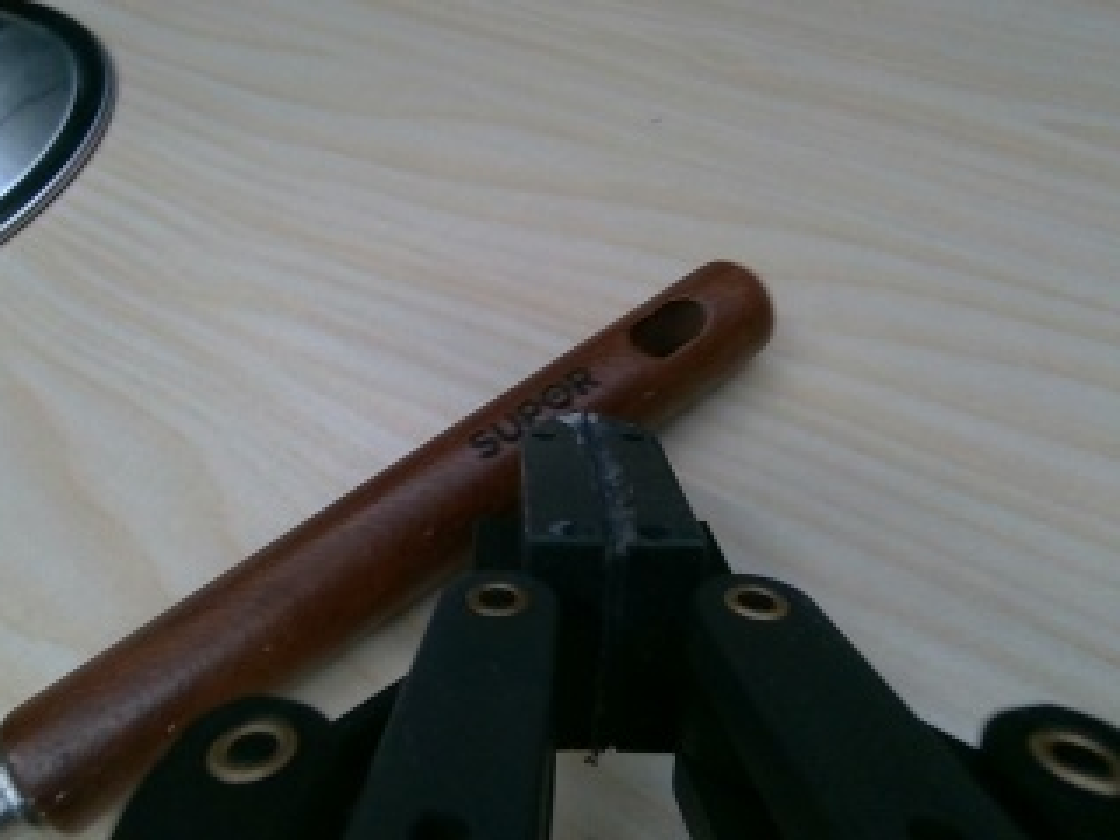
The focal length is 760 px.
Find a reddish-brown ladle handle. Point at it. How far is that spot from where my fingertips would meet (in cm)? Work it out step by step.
Where the fingertips would meet: pixel (566, 464), depth ≈ 11.2 cm
Reddish-brown ladle handle: pixel (376, 551), depth ≈ 10.5 cm
Forward = object depth - fingertip depth = 10.5 - 11.2 = -0.7 cm
Right of the fingertips ≈ -2.7 cm
Down from the fingertips ≈ 1.2 cm
Straight-line distance = √(forward² + right² + down²) = √((-0.7)² + (-2.7)² + 1.2²) = 3.0 cm
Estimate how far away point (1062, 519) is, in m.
0.115
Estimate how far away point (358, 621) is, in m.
0.105
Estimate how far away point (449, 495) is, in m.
0.104
